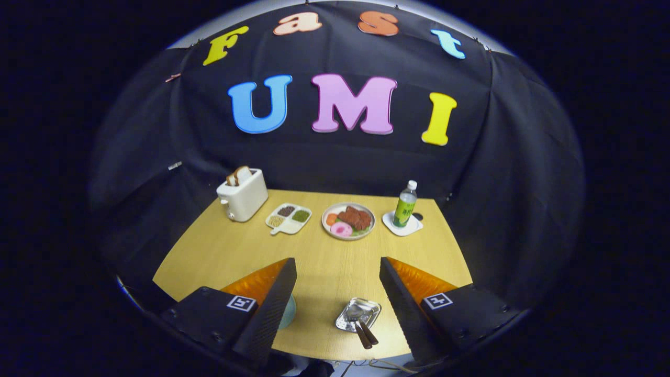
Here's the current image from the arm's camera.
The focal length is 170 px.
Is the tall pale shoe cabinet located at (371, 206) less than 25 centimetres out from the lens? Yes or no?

no tall pale shoe cabinet visible

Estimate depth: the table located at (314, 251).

around 52.6 centimetres

